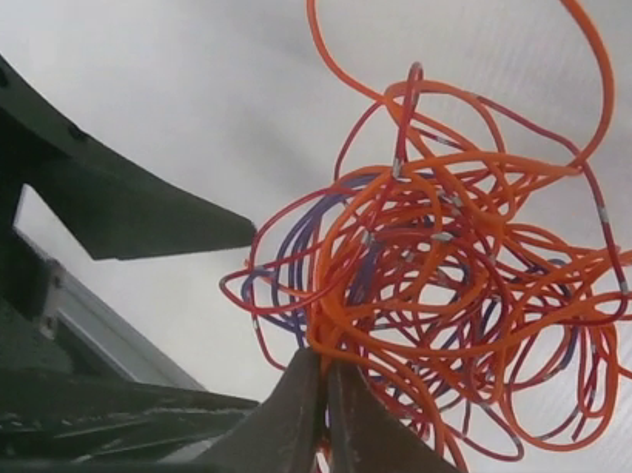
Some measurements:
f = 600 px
[request] Say the depth of pixel x=216, y=107.
[reply] About 37.5 cm
[request] What's the camera's distance to pixel x=421, y=250?
[reply] About 16.7 cm
[request] Camera distance of pixel x=461, y=10?
[reply] About 28.0 cm
[request] Checking: how far is pixel x=625, y=341 from my camera right now?
[reply] About 25.2 cm
[request] Estimate depth: pixel x=444, y=202.
[reply] About 16.5 cm
[request] Depth check: is pixel x=40, y=188 in front of pixel x=350, y=73 from the camera's point of view? (Y/N)
[reply] Y
